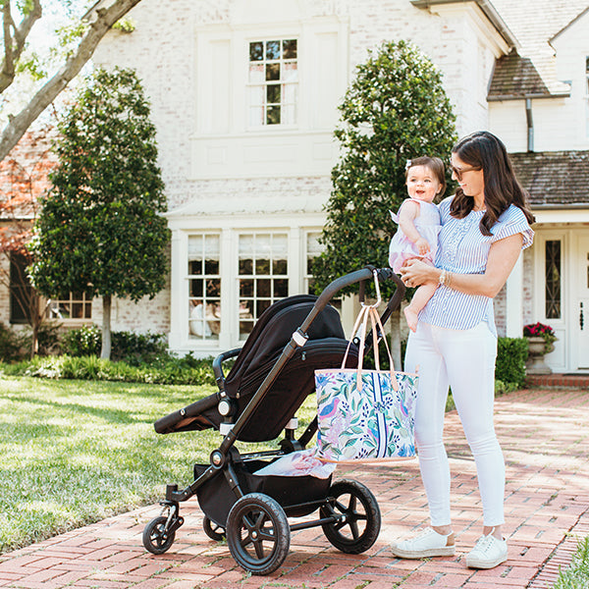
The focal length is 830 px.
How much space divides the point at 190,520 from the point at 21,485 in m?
1.47

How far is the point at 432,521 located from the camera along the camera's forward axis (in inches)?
165

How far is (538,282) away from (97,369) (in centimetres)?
807

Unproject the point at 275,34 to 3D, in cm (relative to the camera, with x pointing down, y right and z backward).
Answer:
(-459, -34, -1472)

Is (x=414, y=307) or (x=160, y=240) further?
(x=160, y=240)

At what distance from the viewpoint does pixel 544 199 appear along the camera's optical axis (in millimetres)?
13844

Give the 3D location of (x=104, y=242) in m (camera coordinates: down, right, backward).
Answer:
(-0.85, -3.13, -13.74)

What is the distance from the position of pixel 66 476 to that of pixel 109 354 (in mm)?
8533

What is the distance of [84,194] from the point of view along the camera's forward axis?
14070mm

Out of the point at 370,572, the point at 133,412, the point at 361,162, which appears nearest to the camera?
the point at 370,572

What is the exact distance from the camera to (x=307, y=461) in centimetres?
419

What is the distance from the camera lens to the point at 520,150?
15.5m

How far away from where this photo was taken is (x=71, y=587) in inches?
148

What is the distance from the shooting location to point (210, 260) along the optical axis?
48.7 ft

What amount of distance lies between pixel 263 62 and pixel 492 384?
1178 cm

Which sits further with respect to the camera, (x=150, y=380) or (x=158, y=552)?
(x=150, y=380)

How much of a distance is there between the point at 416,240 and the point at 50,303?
13.4 m

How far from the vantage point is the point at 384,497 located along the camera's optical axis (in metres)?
5.75

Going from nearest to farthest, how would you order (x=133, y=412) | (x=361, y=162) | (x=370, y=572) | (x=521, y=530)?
(x=370, y=572) < (x=521, y=530) < (x=133, y=412) < (x=361, y=162)

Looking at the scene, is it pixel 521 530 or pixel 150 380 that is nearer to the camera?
pixel 521 530

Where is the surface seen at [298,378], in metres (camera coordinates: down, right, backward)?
(0.43, 0.02, -4.25)

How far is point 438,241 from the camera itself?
167 inches

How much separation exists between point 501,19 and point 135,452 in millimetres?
11292
